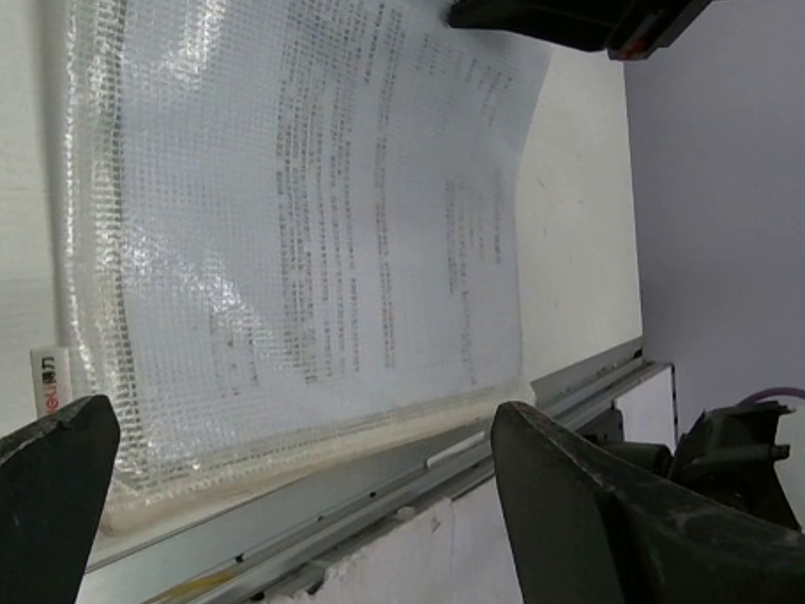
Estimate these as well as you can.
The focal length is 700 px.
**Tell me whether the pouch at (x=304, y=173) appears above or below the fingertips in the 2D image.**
In the 2D image, the pouch at (x=304, y=173) is above the fingertips.

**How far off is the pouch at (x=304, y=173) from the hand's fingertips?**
17.8 cm, roughly.

